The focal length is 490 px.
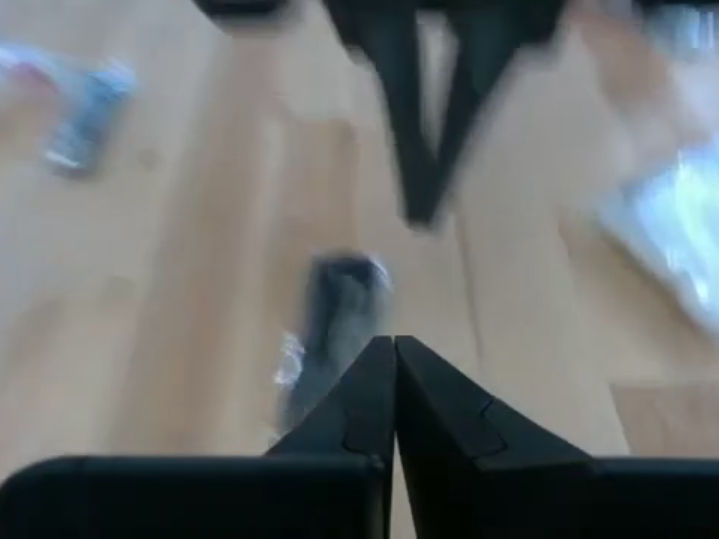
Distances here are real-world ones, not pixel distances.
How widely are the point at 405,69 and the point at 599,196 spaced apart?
13.0cm

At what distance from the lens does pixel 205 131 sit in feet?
0.816

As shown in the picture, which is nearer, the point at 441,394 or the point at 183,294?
the point at 441,394

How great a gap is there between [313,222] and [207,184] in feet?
0.185

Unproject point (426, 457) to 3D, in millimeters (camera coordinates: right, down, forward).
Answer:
(11, 30, 77)

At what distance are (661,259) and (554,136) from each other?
0.089 m

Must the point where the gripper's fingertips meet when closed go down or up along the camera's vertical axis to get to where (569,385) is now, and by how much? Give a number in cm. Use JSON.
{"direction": "down", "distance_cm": 2.0}

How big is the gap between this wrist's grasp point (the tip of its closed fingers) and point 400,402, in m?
0.022

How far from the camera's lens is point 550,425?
15.9 centimetres

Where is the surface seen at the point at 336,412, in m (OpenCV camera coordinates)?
(-0.003, 0.020, 0.069)

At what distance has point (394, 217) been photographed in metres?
0.213

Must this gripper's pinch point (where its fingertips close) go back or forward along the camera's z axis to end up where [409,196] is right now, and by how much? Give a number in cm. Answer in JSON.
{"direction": "forward", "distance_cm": 2.7}

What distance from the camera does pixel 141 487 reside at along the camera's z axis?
0.110 ft

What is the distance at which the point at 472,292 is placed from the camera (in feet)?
0.622

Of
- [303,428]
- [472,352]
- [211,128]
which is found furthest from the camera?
[211,128]

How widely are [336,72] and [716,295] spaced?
214 mm

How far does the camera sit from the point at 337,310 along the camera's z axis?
0.608 feet

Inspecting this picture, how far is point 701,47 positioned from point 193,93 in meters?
0.299

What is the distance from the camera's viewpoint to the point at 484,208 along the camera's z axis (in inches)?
8.47

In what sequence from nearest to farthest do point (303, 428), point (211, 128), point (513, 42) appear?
point (303, 428), point (513, 42), point (211, 128)

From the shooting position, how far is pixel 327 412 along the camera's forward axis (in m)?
0.069

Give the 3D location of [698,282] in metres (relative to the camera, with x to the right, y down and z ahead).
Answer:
(0.122, 0.005, 0.174)

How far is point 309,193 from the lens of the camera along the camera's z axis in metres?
0.222

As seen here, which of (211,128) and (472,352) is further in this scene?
(211,128)

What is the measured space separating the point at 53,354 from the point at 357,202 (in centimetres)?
13.4

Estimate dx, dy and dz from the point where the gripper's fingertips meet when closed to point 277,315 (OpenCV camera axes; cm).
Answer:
(-4.0, -0.3, 7.5)

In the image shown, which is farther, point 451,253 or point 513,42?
point 451,253
